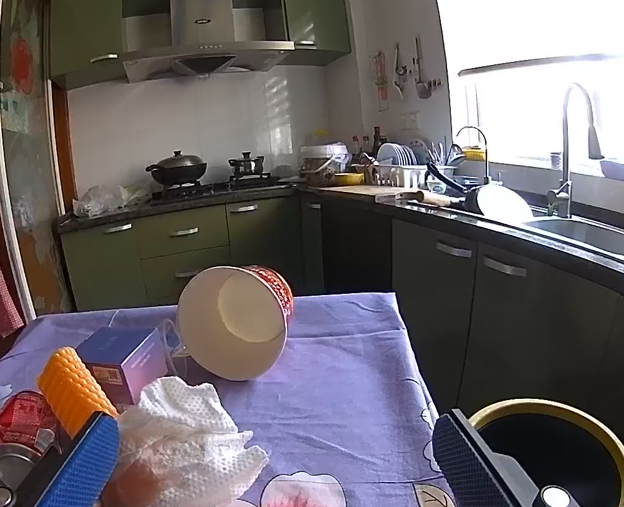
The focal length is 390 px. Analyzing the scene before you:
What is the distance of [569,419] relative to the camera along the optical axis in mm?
396

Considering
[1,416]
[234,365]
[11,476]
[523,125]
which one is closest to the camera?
[11,476]

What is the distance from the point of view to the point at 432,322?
1139 millimetres

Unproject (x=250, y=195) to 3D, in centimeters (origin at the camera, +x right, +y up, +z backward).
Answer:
(-31.5, 30.4, -199.0)

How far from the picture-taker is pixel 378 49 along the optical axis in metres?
2.05

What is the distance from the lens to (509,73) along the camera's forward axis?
136.6cm

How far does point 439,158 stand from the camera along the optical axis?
65.59 inches

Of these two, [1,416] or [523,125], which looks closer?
[1,416]

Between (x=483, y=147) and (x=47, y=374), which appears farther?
(x=483, y=147)

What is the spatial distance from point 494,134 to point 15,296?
6.780ft

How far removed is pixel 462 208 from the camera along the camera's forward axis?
1.15m

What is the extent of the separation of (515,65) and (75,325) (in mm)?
1728

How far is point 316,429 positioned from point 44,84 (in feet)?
7.16

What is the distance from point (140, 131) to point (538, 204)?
2152 millimetres

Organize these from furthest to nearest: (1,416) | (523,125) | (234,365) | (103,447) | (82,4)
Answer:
(82,4) → (523,125) → (234,365) → (1,416) → (103,447)

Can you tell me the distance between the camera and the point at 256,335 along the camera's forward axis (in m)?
0.46

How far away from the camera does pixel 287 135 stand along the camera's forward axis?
8.230 feet

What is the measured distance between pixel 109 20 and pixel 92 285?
58.47 inches

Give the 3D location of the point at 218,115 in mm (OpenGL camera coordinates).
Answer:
(-570, 899, -2318)

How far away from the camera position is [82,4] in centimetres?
154.2

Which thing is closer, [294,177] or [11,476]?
[11,476]

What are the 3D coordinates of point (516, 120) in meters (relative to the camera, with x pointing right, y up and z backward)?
(0.863, 0.582, -1.401)

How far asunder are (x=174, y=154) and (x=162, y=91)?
1.606 feet
